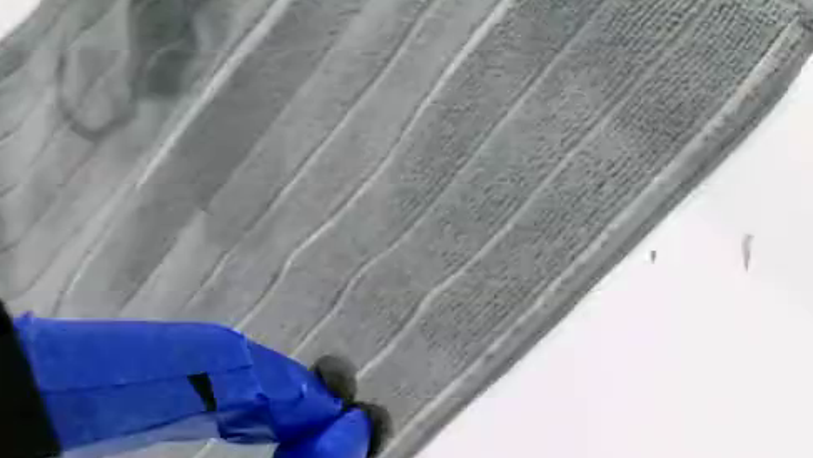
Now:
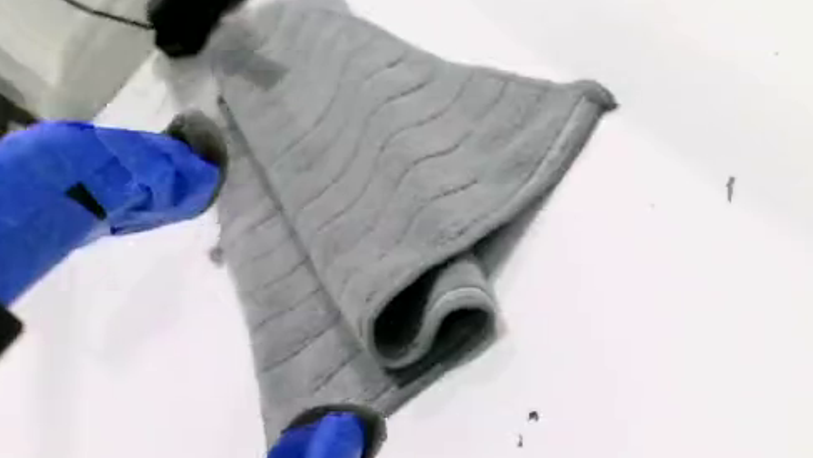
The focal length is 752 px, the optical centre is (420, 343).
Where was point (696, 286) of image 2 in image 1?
[710, 380]
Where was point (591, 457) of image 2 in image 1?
out of view
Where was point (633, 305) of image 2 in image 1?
[637, 389]
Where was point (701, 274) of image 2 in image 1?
[715, 367]
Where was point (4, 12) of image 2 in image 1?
out of view
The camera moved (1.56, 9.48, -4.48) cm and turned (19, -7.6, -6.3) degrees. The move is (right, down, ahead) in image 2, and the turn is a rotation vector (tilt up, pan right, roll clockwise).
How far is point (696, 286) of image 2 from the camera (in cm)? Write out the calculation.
In image 1: (710, 380)
Lens distortion: small
With the camera's turn undone = (710, 380) rotated by (-19, 7.6, 6.3) degrees = (842, 700)
Shift in y = 700 − 286 = 414 px
Pixels from centre = 700 − 343 = 357 px
Depth = (focal length × move down − pixels from centre × move ahead) ÷ shift = (752 × 9.48 − 357 × (-4.48)) ÷ 414 = (7128.96 − (-1599.36)) ÷ 414 = 8728.32 ÷ 414 = 21.1 cm
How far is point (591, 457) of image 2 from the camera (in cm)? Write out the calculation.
In image 1: out of view, so can't triangulate
Depth ≈ 20.8 cm
